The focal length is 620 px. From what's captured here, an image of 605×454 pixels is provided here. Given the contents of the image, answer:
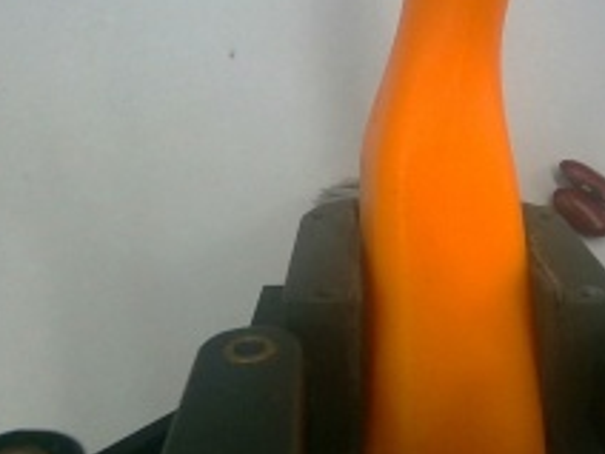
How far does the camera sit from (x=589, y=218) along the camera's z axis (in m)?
0.142

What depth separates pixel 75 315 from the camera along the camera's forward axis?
0.507ft

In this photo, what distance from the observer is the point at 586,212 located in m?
0.143

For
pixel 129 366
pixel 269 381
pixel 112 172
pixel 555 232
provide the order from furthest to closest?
pixel 112 172 > pixel 129 366 > pixel 555 232 > pixel 269 381

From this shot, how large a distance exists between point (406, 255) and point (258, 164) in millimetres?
87

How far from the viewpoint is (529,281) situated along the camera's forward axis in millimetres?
81

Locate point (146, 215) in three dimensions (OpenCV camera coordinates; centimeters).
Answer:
(-3.8, -0.3, 16.2)

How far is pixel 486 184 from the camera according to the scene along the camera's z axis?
8.4 centimetres

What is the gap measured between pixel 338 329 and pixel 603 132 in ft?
0.369

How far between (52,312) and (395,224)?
103mm

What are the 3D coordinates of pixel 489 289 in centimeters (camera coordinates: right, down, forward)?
(2.5, 0.8, 7.9)

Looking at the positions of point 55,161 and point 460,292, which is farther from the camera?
point 55,161

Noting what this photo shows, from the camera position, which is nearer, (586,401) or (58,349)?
(586,401)

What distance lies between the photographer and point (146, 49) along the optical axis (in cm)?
18.1

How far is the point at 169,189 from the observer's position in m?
0.164

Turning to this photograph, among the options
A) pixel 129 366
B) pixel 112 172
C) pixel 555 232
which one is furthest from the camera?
pixel 112 172

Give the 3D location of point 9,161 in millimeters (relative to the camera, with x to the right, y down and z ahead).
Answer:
(-75, -17, 174)

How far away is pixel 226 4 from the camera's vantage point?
184mm

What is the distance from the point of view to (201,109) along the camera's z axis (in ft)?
0.563

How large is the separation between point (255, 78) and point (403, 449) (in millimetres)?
123

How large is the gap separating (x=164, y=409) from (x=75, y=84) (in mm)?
93

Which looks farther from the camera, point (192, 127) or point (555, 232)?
point (192, 127)
